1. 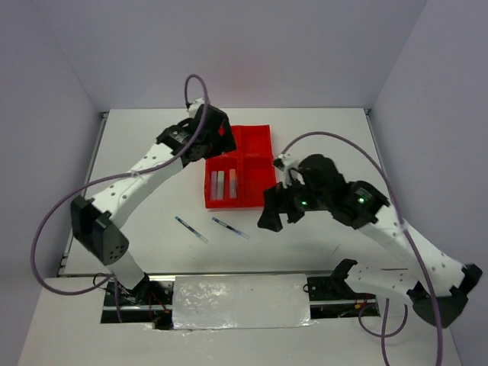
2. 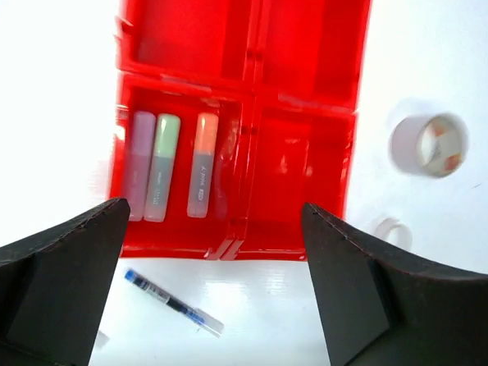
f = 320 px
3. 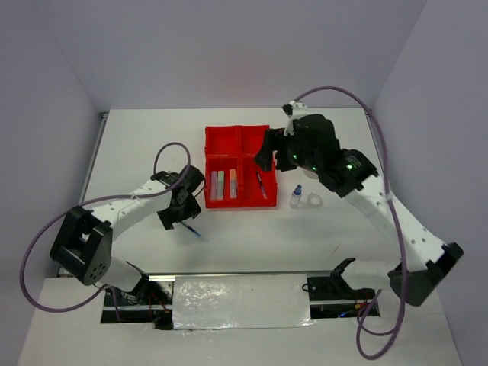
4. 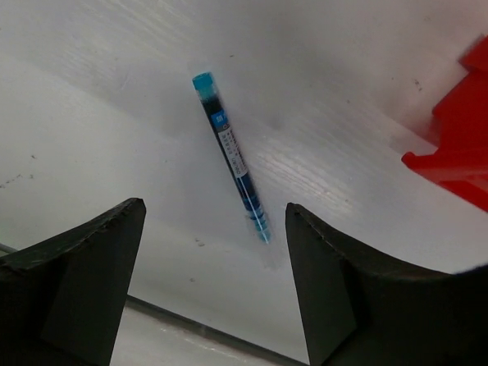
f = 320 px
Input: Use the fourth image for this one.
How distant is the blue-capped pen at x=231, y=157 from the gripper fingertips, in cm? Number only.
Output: 4.2
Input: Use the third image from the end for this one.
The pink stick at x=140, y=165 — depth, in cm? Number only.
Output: 34.1
